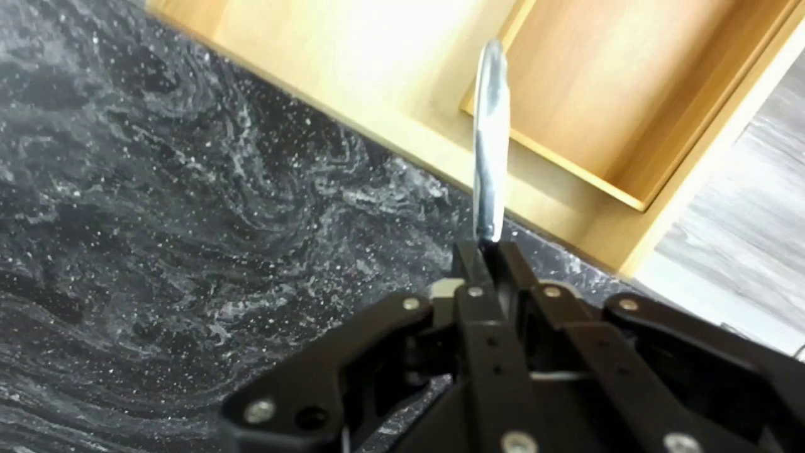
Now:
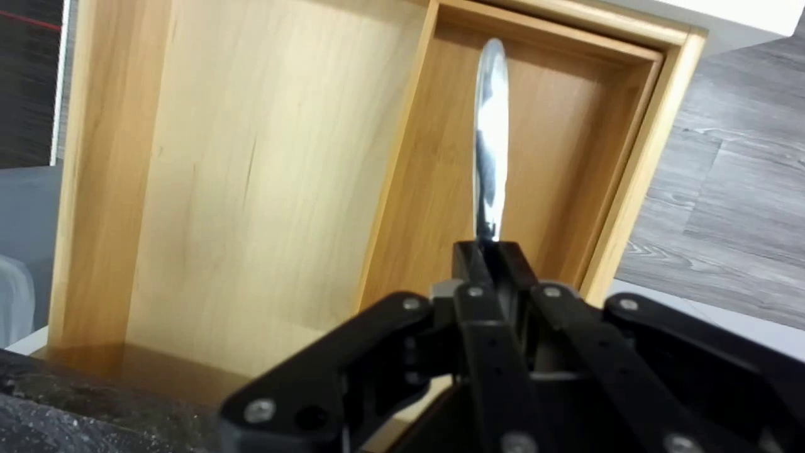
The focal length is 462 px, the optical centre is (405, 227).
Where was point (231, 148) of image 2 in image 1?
out of view
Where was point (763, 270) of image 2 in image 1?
[749, 258]
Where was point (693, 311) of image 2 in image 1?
[679, 281]
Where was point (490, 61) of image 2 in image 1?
moved
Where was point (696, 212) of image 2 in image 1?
[707, 188]
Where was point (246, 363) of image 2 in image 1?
hidden
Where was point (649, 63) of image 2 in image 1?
out of view
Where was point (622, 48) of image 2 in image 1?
out of view
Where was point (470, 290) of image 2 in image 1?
on the gripper
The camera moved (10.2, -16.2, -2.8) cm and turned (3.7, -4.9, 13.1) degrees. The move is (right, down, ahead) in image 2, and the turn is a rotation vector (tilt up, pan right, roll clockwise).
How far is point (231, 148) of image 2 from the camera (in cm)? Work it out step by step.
Match in image 1: out of view, so can't triangulate
Depth by eye ~ 38.4 cm
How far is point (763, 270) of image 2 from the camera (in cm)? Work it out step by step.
Match in image 1: (749, 258)
Lens distortion: small
Without the rotation = (749, 258) rotated by (-3.7, 4.9, -13.1) degrees = (816, 202)
Disparity in y = 202 - 270 = -68 px
Pixels from centre = 202 - 227 = -25 px
Depth = (focal length * move down - pixels from centre * move ahead) / disparity = (462 * (-16.2) - (-25) * (-2.8)) / (-68) = (-7484.4 - 70) / (-68) = -7554.4 / (-68) = 111.1 cm
